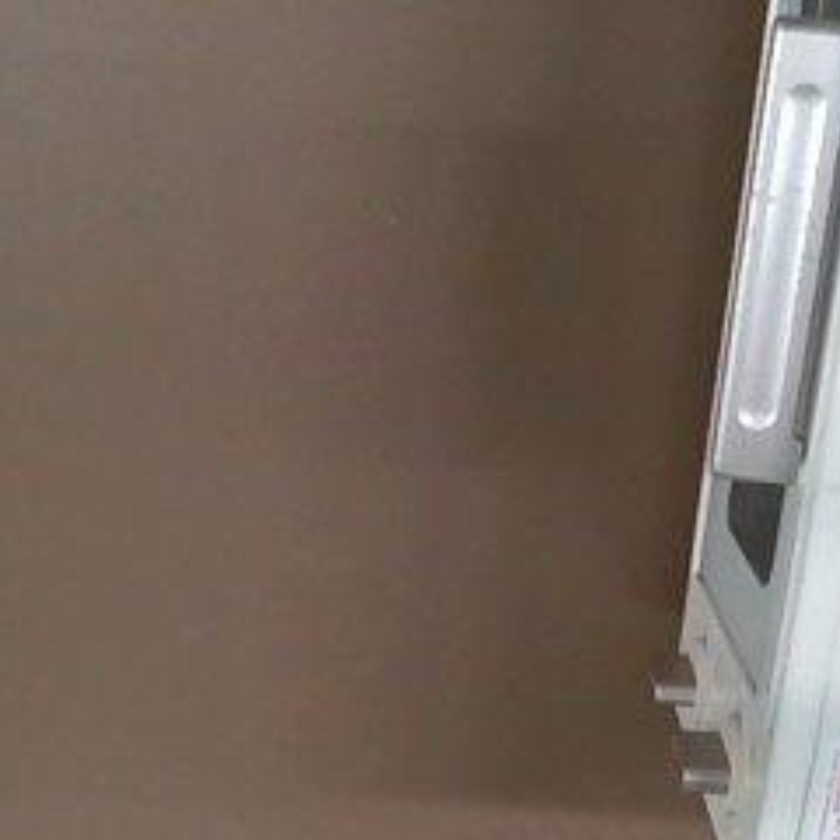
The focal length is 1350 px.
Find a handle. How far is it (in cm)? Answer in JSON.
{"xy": [817, 57], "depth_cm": 37.7}
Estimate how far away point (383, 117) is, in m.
0.562
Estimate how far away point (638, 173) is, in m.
0.569
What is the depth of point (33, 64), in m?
0.554
